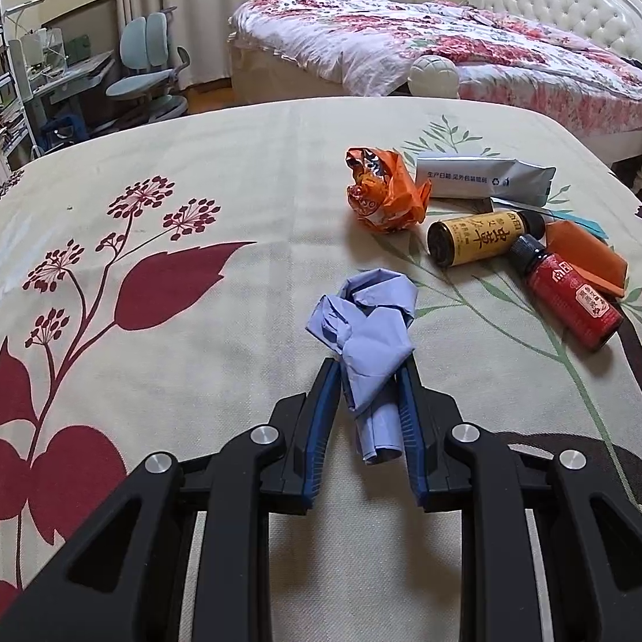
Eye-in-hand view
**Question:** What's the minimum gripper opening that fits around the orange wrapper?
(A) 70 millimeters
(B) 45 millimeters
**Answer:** B

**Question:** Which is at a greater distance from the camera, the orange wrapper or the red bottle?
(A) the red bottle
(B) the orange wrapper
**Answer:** B

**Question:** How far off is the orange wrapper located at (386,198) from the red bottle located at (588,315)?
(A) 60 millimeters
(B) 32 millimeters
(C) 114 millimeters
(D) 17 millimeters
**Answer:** C

